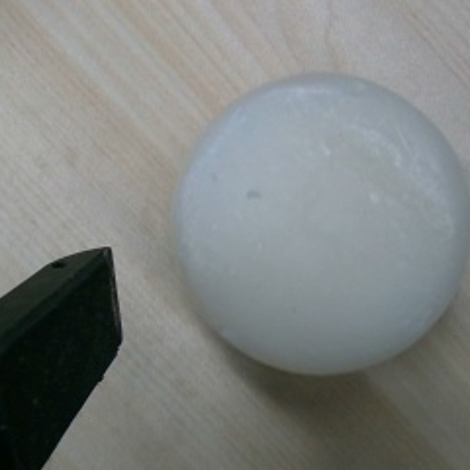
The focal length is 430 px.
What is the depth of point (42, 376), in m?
0.063
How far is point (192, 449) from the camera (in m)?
0.125
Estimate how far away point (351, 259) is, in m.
0.089
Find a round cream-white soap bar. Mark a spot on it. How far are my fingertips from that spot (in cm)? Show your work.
Where the fingertips would meet: at (320, 259), depth ≈ 11.2 cm
Round cream-white soap bar: at (320, 210), depth ≈ 8.9 cm
Ahead = object depth − fingertip depth = 8.9 − 11.2 = -2.3 cm
Right of the fingertips ≈ -0.2 cm
Down from the fingertips ≈ -1.2 cm
Straight-line distance = √(ahead² + right² + down²) = √((-2.3)² + (-0.2)² + (-1.2)²) = 2.6 cm
